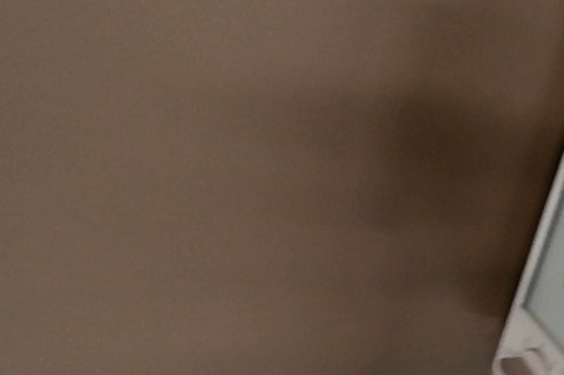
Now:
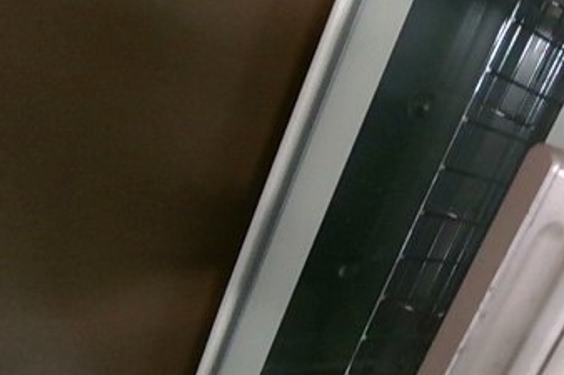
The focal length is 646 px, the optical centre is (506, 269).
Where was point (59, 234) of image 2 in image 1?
[449, 166]
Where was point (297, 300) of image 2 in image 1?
out of view
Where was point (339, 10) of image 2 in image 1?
out of view
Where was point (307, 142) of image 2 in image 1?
out of view
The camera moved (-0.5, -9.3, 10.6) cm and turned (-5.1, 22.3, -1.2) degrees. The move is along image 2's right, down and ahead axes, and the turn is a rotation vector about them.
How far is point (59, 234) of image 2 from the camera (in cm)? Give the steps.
Same point in image 1: (449, 166)
Lens distortion: too large to triangulate
Estimated depth ≈ 27.3 cm
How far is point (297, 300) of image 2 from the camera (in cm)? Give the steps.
Same point in image 1: out of view, so can't triangulate
Estimated depth ≈ 29.2 cm
